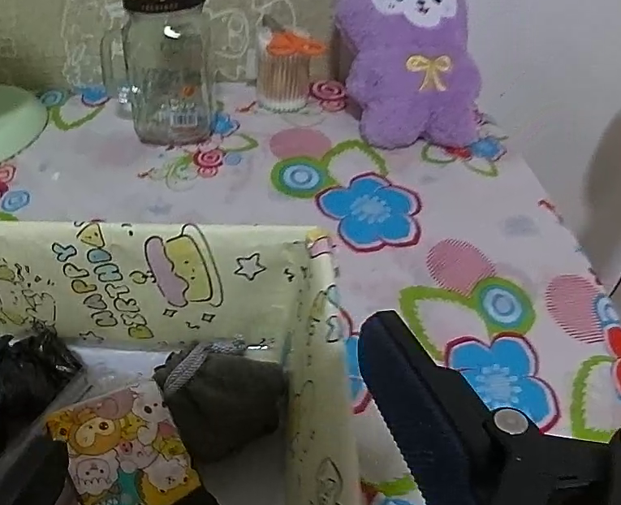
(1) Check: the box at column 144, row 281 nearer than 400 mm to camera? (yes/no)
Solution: Yes
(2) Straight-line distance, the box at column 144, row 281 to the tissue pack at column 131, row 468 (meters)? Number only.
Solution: 0.089
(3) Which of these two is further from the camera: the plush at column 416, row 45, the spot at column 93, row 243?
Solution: plush at column 416, row 45
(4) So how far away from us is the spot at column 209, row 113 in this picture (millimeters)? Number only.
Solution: 433
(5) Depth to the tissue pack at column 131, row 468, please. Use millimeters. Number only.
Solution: 183
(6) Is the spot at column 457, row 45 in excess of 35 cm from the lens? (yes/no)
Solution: Yes
